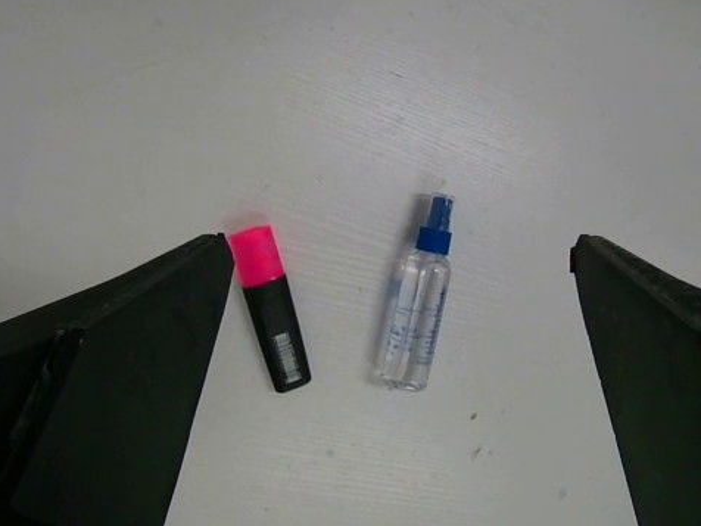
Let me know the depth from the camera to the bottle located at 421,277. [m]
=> The depth of the bottle located at 421,277 is 0.388 metres.
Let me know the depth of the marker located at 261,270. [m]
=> The depth of the marker located at 261,270 is 0.352 metres.
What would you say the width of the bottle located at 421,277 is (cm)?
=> Side to side, the width of the bottle located at 421,277 is about 3.8 centimetres.
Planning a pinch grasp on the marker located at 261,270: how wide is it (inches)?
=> The width of the marker located at 261,270 is 1.0 inches.
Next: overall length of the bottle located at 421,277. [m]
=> The real-world length of the bottle located at 421,277 comes to approximately 0.130 metres.
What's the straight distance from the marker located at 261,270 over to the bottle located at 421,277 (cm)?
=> A string stretched from the marker located at 261,270 to the bottle located at 421,277 would measure 10.5 centimetres.
